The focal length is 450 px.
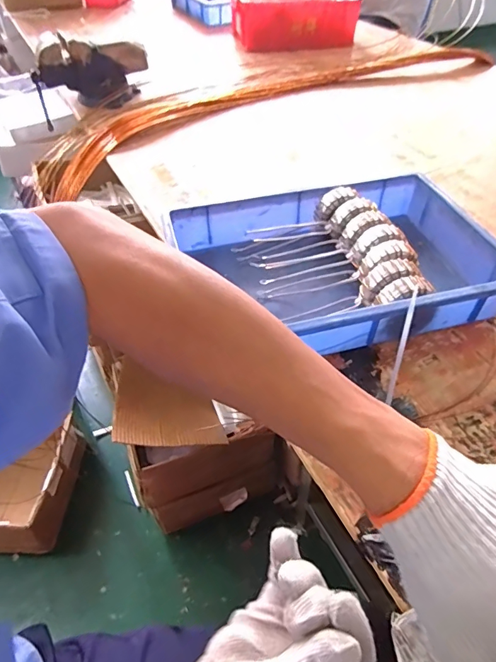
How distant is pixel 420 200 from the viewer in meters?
0.737

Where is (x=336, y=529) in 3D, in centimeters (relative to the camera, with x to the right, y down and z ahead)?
(19.4, 43.6, 100.1)

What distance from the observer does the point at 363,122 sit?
1031mm

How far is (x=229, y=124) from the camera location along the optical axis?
1068mm

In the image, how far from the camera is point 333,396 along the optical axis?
0.247m

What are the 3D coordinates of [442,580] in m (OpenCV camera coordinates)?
(0.096, 0.124, 0.226)

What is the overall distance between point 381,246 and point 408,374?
0.581ft

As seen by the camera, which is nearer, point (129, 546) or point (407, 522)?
point (407, 522)

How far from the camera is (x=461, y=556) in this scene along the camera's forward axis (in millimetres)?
222

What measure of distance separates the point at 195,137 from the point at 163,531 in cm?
96.6

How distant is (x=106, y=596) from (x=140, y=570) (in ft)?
0.292

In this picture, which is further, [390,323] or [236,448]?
[236,448]

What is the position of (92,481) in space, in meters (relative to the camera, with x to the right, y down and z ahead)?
(-0.431, 0.416, 1.268)

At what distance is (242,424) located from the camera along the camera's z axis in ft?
3.398

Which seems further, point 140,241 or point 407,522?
point 140,241

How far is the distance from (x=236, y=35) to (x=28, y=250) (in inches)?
65.70

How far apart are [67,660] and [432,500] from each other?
470 millimetres

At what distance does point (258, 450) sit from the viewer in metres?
1.038

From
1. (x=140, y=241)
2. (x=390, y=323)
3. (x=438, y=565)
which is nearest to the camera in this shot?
(x=438, y=565)

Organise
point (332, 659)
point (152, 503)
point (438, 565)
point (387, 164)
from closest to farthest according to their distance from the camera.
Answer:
point (438, 565) → point (332, 659) → point (387, 164) → point (152, 503)

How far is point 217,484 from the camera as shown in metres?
1.086

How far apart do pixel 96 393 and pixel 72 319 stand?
1.325 meters

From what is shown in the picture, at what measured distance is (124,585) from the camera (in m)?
1.085
